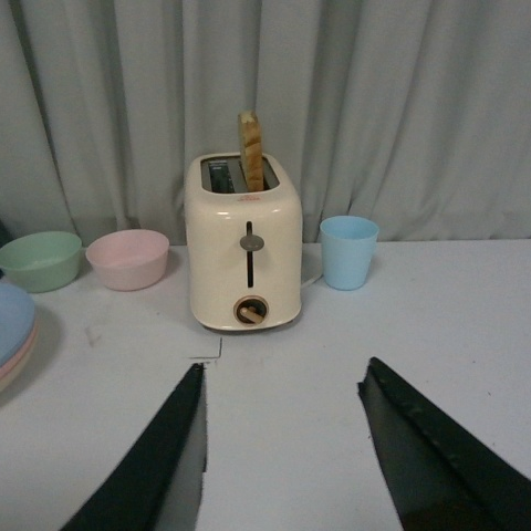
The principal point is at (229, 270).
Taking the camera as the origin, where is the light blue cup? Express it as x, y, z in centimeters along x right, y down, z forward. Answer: (14.9, 0.1, 58.8)
